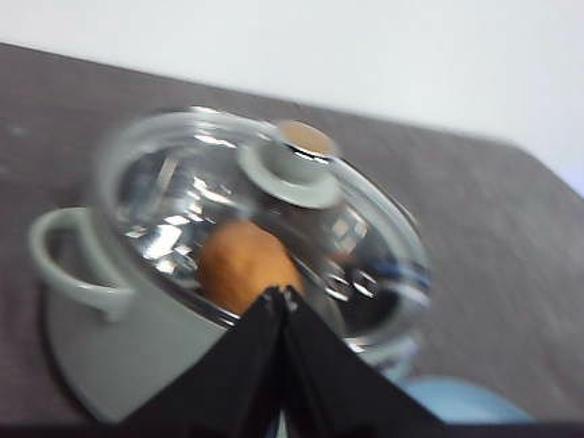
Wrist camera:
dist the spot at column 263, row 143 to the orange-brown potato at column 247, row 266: 8.1 cm
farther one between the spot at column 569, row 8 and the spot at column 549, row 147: the spot at column 549, row 147
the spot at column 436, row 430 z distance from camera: 5.8 cm
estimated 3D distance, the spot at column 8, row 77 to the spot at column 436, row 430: 72.7 cm
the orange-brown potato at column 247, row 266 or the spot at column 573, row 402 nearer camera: the orange-brown potato at column 247, row 266
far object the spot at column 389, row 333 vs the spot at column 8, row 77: the spot at column 8, row 77
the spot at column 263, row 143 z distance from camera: 39.5 cm
